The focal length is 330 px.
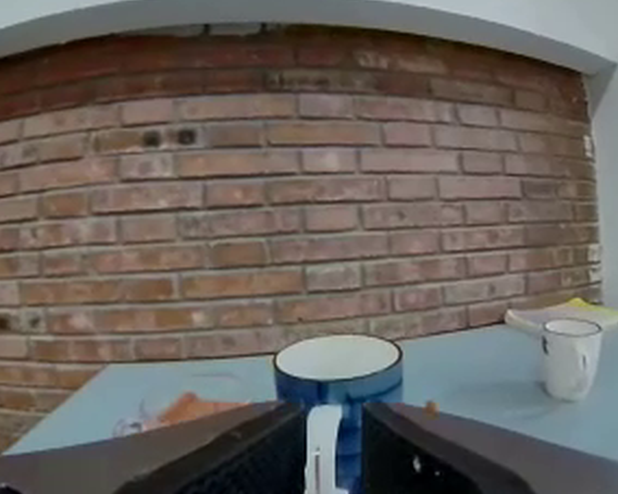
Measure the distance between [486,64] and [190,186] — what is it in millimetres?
739

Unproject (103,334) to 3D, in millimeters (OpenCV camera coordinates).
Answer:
(-414, 174, 598)

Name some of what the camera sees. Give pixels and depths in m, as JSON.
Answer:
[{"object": "mug", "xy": [338, 390], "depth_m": 0.156}]

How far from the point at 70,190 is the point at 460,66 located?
35.22 inches

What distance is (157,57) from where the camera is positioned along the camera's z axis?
1.967 ft

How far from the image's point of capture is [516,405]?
0.353m

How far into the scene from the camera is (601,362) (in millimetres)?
403

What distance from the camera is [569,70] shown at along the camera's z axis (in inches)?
27.91

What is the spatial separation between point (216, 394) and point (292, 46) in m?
0.673

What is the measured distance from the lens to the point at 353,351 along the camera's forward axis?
0.677ft

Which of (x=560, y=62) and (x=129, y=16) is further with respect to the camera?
(x=560, y=62)

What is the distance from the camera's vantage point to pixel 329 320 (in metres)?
0.646

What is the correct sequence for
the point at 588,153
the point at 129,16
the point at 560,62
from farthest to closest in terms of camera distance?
the point at 588,153 > the point at 560,62 > the point at 129,16

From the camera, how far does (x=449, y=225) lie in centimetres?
67.2

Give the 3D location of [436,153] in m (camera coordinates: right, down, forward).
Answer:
(0.274, -0.204, 0.667)

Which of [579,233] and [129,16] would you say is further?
[579,233]

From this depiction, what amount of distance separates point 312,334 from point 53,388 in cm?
57.6

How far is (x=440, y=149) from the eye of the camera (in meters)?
0.668
